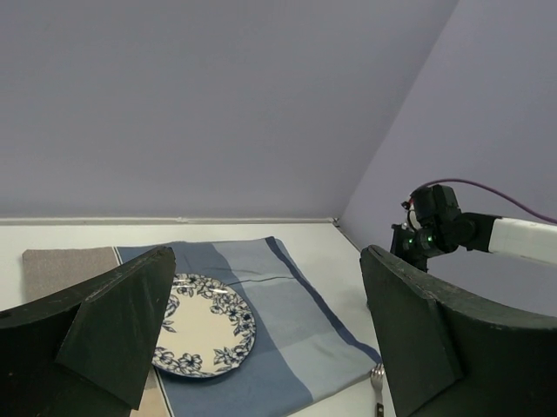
From the camera's point of view, is the surface at column 200, row 369 or the surface at column 341, row 219 farther away?
Options: the surface at column 341, row 219 | the surface at column 200, row 369
the surface at column 341, row 219
From the camera's point of view, is the surface at column 144, row 48 or the surface at column 413, row 322 farther away?
Options: the surface at column 144, row 48 | the surface at column 413, row 322
the surface at column 144, row 48
From the camera's point of view, is the surface at column 367, row 384 or the surface at column 380, row 145 farther away?
Options: the surface at column 380, row 145 | the surface at column 367, row 384
the surface at column 380, row 145
What's the spatial distance between the surface at column 341, row 219 and the surface at column 31, row 141?
Options: 449 mm | 873 mm | 1696 mm
873 mm
What's the distance from my viewpoint to the surface at column 31, row 141?
Options: 1223 mm | 586 mm | 2549 mm
586 mm
Judging from the image, how far is the surface at column 413, row 322 from the surface at column 380, row 145?
Options: 308 mm | 1008 mm | 557 mm | 170 mm
1008 mm
What's the distance between the surface at column 144, row 48 and the surface at column 200, row 369?
Options: 260 mm | 61 mm | 126 mm | 540 mm
540 mm
